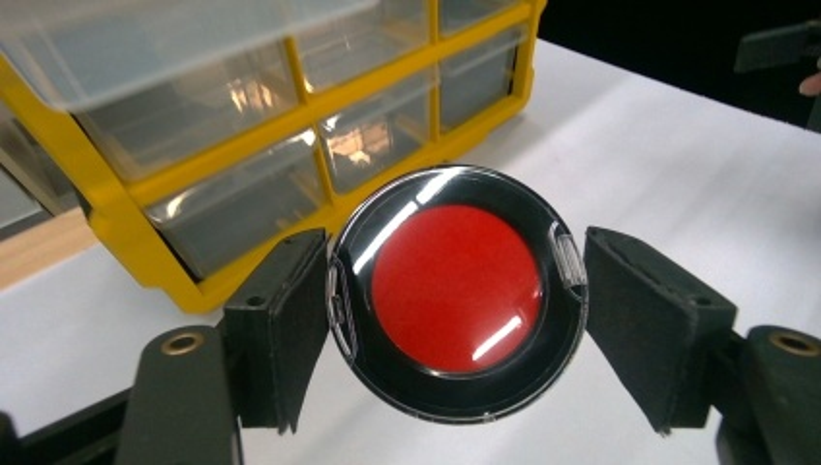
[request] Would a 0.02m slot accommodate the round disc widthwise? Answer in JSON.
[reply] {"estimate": false}
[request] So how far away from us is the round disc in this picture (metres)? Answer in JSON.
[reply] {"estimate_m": 0.08}
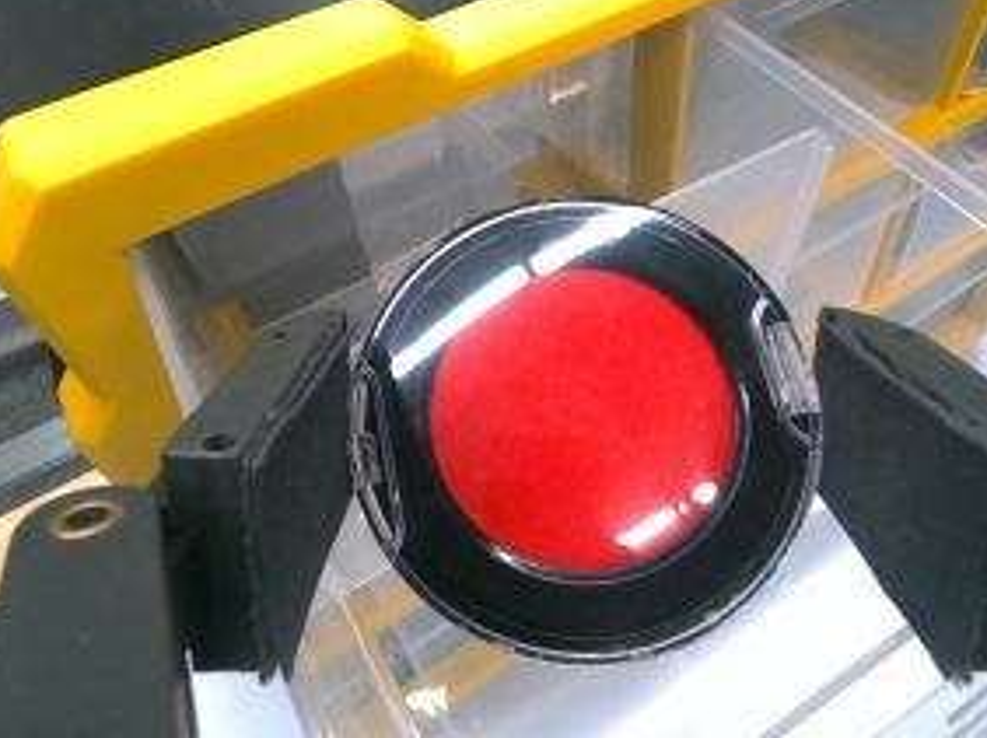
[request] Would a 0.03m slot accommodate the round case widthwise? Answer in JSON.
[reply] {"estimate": false}
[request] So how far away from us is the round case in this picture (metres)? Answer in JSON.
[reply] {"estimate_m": 0.08}
